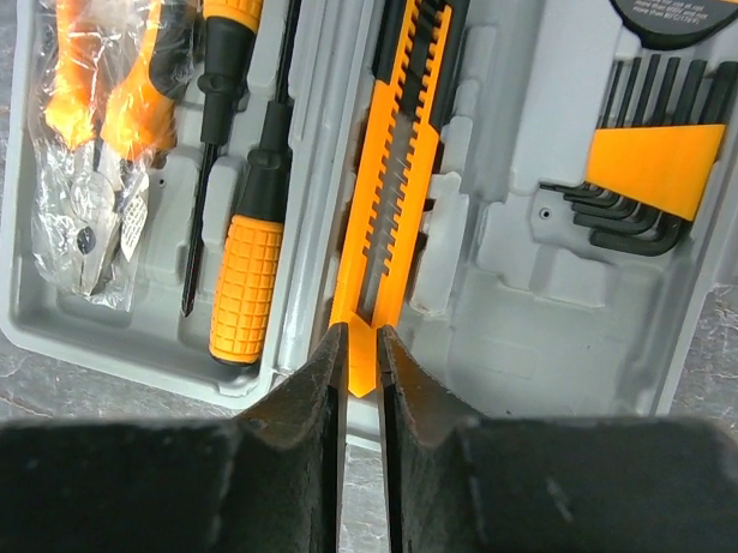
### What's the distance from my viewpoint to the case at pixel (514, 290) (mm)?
Roughly 168mm from the viewpoint.

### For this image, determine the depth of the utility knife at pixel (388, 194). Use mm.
Roughly 157mm.

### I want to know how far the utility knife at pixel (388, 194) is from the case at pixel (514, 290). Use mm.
Somewhere around 57mm.

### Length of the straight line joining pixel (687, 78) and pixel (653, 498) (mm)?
Approximately 154mm.

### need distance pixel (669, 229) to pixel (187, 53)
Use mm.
~174mm

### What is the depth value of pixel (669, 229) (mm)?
Somewhere near 148mm.

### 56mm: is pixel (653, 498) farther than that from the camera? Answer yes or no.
no

